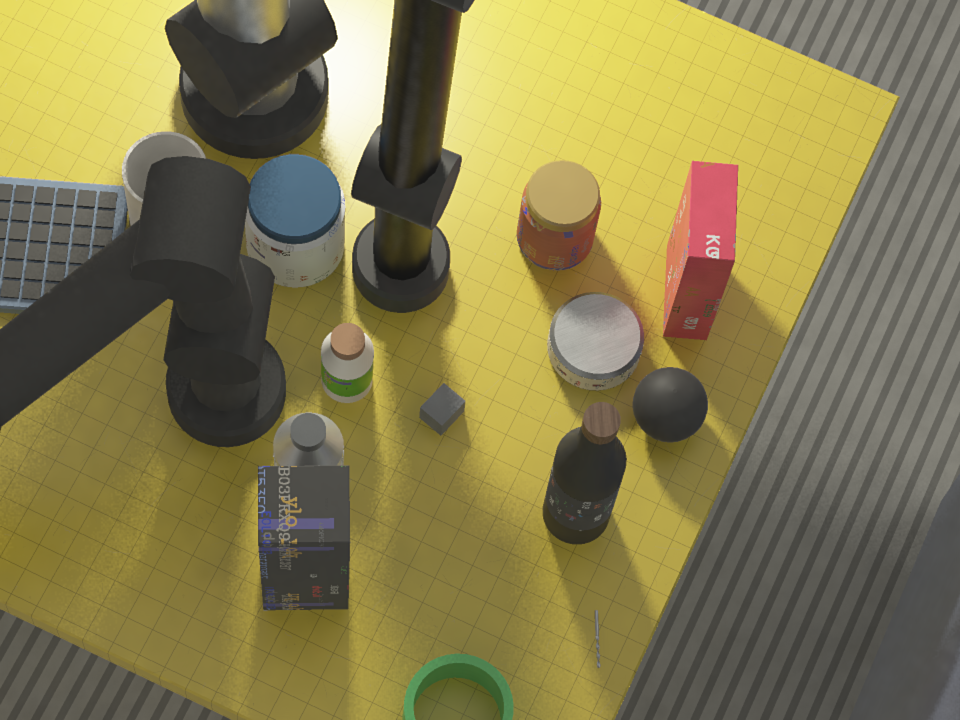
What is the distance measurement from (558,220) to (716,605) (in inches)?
40.33

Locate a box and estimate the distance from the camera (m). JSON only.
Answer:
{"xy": [304, 537], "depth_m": 2.052}

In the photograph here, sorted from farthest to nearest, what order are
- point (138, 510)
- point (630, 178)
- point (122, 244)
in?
point (630, 178)
point (138, 510)
point (122, 244)

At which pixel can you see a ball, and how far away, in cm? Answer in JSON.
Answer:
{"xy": [670, 404], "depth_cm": 224.5}

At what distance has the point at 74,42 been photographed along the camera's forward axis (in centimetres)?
241.9

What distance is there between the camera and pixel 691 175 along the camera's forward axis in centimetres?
220.5

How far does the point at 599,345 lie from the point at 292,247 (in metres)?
0.287

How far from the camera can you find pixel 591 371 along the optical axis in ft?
7.493

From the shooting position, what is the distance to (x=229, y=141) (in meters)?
2.354

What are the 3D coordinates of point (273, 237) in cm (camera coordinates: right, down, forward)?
(-18.0, -10.7, 224.8)

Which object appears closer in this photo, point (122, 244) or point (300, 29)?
point (122, 244)

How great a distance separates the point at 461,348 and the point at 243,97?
298mm

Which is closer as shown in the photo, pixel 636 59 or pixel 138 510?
pixel 138 510

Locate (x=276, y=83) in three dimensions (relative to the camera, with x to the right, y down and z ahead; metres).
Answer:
(-0.181, -0.245, 2.285)

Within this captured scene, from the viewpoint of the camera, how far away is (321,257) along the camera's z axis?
2288 millimetres

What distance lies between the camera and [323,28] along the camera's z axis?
7.481ft

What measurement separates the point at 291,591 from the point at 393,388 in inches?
9.10

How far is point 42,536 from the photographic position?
2.235 m

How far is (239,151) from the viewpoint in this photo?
236.7 centimetres
